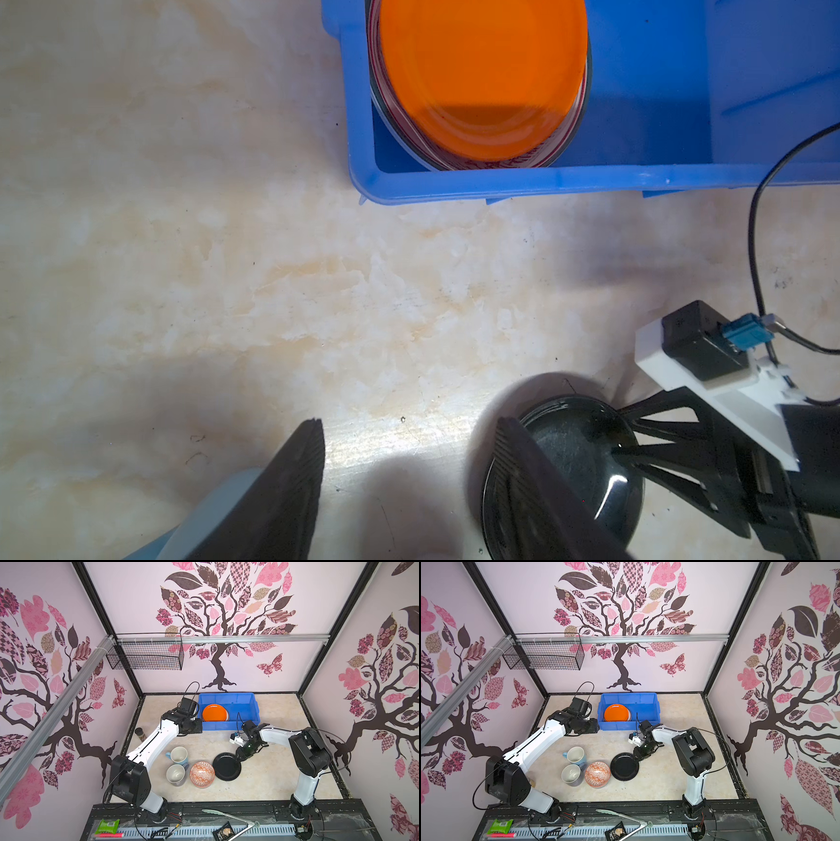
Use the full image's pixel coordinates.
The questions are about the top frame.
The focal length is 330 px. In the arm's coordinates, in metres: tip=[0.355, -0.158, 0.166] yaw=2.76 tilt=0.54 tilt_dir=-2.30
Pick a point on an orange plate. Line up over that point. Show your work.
Orange plate: pixel (480, 59)
Going straight down, the gripper lands at: (359, 335)
Gap right in the image ≈ 0.086 m
Gap up in the image ≈ 0.190 m
Image right, in the arm's axes = (cos(yaw), sin(yaw)) = (cos(2.76), sin(2.76)) = (-0.928, 0.372)
Image up, in the arm's axes = (-sin(yaw), cos(yaw)) = (-0.372, -0.928)
Move = gap right × image right + gap up × image up = 0.086 × (-0.928, 0.372) + 0.190 × (-0.372, -0.928) = (-0.150, -0.144) m
Target = tip + move = (0.355, -0.158) + (-0.150, -0.144) = (0.205, -0.302) m
Length of the move = √((-0.150)² + (-0.144)²) = 0.208 m
Lined up to begin with (within 0.02 m)? 0.208 ≥ 0.02, so no
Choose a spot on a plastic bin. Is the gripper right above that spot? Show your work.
Plastic bin: pixel (592, 179)
Going straight down, the gripper lands at: (359, 335)
Gap right in the image ≈ 0.118 m
Gap up in the image ≈ 0.093 m
Image right, in the arm's axes = (cos(yaw), sin(yaw)) = (cos(2.76), sin(2.76)) = (-0.928, 0.372)
Image up, in the arm's axes = (-sin(yaw), cos(yaw)) = (-0.372, -0.928)
Move = gap right × image right + gap up × image up = 0.118 × (-0.928, 0.372) + 0.093 × (-0.372, -0.928) = (-0.144, -0.042) m
Target = tip + move = (0.355, -0.158) + (-0.144, -0.042) = (0.211, -0.200) m
Length of the move = √((-0.144)² + (-0.042)²) = 0.150 m
Lined up (within 0.02 m)? 0.150 ≥ 0.02, so no
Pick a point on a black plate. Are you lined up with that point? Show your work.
Black plate: pixel (571, 461)
Going straight down, the gripper lands at: (359, 335)
Gap right in the image ≈ 0.184 m
Gap up in the image ≈ -0.109 m
Image right, in the arm's axes = (cos(yaw), sin(yaw)) = (cos(2.76), sin(2.76)) = (-0.928, 0.372)
Image up, in the arm's axes = (-sin(yaw), cos(yaw)) = (-0.372, -0.928)
Move = gap right × image right + gap up × image up = 0.184 × (-0.928, 0.372) + (-0.109) × (-0.372, -0.928) = (-0.130, 0.170) m
Target = tip + move = (0.355, -0.158) + (-0.130, 0.170) = (0.225, 0.012) m
Length of the move = √((-0.130)² + 0.170²) = 0.214 m
Lined up (within 0.02 m)? 0.214 ≥ 0.02, so no
